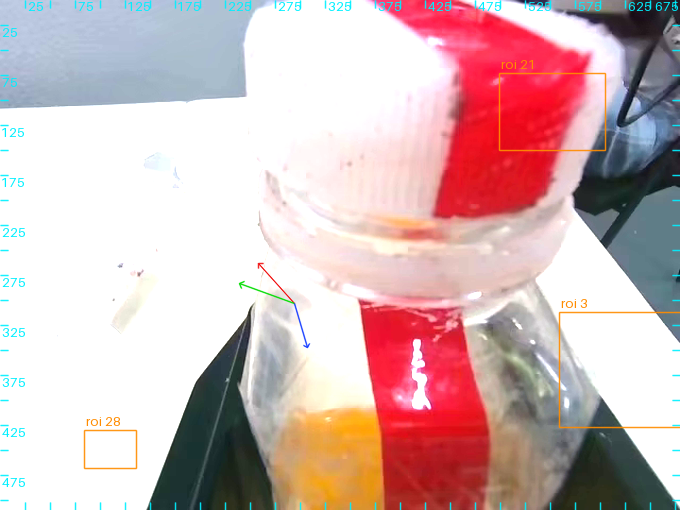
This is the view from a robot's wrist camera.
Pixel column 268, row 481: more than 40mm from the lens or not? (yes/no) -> yes
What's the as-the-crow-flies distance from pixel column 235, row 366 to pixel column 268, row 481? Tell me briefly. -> The actual distance between pixel column 235, row 366 and pixel column 268, row 481 is close to 19mm.
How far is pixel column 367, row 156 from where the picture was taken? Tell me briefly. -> From the lens, pixel column 367, row 156 is about 78mm away.
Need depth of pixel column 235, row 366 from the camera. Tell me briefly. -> From the viewpoint of this photo, pixel column 235, row 366 is 70mm away.
